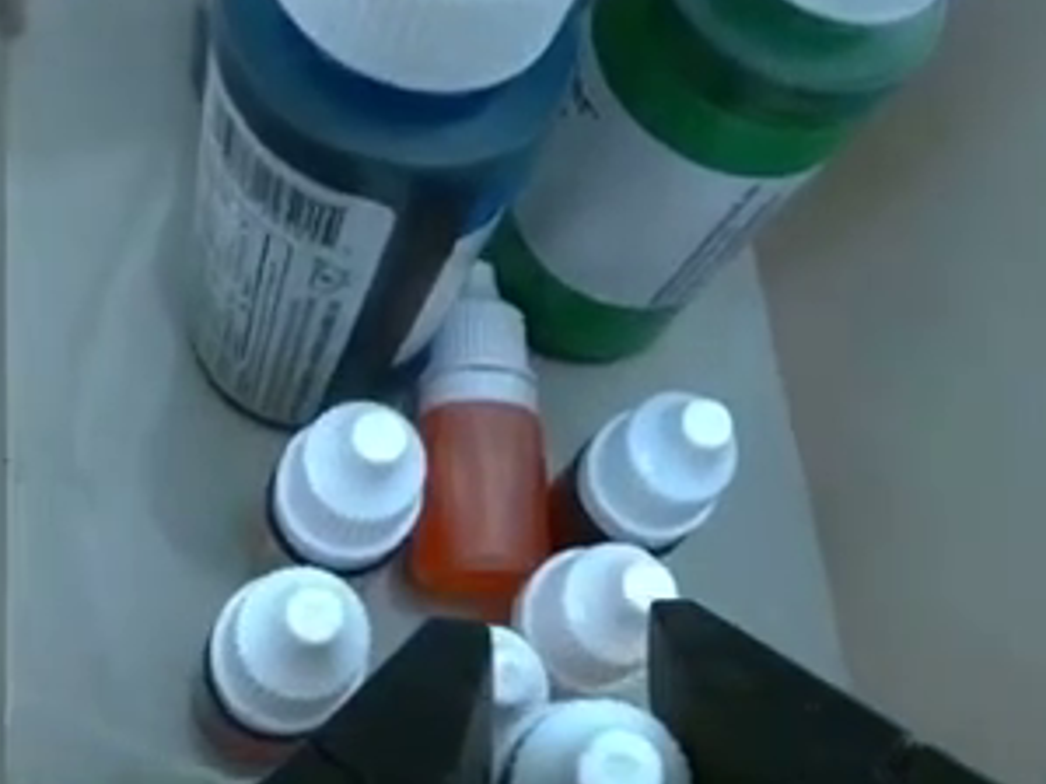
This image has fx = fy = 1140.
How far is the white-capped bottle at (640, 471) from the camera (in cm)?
15.3
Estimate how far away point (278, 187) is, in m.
0.113
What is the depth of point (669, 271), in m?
0.159
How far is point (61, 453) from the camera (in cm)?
15.9
